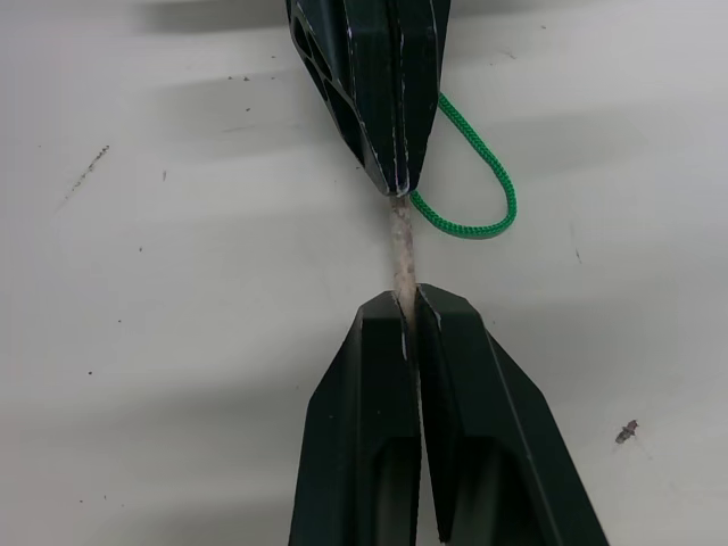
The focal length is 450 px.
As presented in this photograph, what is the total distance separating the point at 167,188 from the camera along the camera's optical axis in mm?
123

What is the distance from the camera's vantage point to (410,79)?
0.087m

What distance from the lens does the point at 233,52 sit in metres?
0.136

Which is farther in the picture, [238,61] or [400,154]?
[238,61]

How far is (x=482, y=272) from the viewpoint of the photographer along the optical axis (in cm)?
11.4

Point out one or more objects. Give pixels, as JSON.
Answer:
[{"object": "lace", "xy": [496, 167]}]

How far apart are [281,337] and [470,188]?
6.4cm

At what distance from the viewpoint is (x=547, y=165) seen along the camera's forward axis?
12.7 cm

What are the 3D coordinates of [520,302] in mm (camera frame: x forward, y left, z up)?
(113, -40, -8)

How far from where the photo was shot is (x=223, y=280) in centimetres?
11.5

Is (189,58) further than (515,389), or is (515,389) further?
(189,58)

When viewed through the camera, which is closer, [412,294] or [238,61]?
[412,294]

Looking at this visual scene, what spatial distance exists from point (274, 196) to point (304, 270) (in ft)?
0.075

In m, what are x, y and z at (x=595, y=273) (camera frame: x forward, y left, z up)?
(0.118, -0.062, -0.001)

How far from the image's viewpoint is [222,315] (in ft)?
0.367

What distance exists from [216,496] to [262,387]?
2.5cm

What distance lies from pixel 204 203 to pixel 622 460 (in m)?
0.125

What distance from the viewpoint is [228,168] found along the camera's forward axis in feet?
0.408
